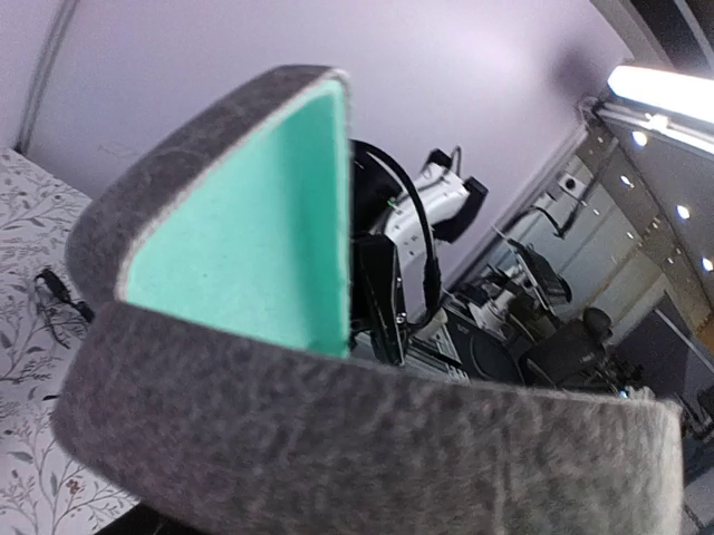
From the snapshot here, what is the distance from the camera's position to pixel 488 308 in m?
1.43

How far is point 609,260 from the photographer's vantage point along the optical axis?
4370mm

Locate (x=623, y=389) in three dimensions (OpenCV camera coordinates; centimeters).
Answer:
(249.3, 117.9, 277.8)

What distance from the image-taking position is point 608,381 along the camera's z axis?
2.82 meters

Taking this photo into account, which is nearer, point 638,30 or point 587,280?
point 638,30

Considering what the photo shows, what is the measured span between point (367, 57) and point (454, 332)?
0.94 m

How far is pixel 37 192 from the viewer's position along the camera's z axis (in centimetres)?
54.3

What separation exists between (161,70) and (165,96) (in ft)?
0.17

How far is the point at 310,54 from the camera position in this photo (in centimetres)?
62.1

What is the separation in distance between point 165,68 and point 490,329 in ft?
4.53

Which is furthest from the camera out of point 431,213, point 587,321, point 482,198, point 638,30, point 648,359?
point 648,359

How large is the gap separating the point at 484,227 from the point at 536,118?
269 mm

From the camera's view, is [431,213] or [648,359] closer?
[431,213]

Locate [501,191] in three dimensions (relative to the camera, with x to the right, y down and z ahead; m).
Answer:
(0.320, -0.154, 0.772)

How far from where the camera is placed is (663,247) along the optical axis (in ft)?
12.51

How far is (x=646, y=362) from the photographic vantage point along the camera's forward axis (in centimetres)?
279.8

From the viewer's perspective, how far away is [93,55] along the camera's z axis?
0.56m

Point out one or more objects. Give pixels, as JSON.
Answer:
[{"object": "lit ceiling strip", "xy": [669, 89]}]
